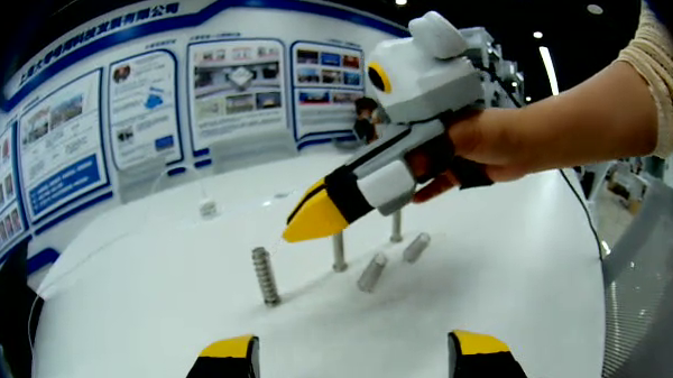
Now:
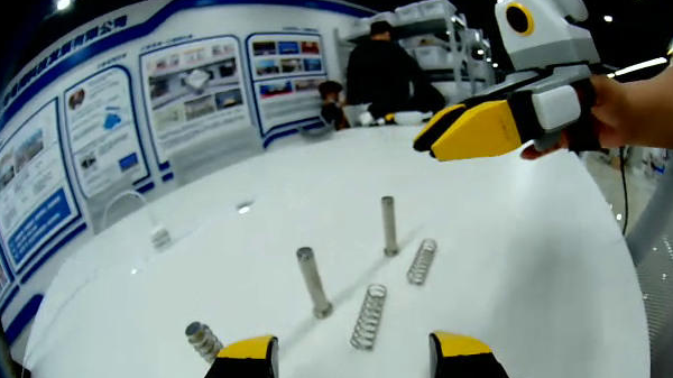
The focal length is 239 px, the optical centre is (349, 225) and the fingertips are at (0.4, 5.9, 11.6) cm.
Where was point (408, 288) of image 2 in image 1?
[403, 263]
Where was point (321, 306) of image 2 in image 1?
[339, 264]
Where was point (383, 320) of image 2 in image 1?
[381, 278]
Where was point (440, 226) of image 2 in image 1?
[436, 228]
